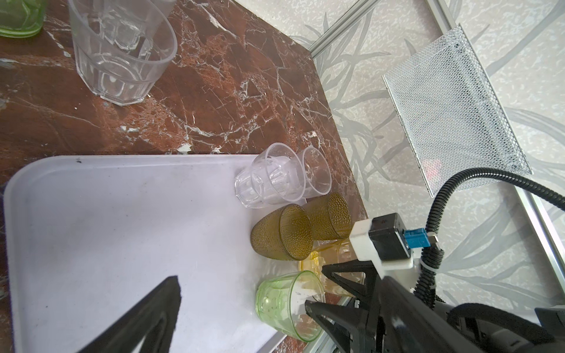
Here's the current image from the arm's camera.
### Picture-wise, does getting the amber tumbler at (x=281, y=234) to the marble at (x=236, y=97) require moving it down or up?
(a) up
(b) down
(a)

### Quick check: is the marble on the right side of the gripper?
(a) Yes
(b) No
(b)

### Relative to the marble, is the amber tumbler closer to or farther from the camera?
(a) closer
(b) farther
(a)

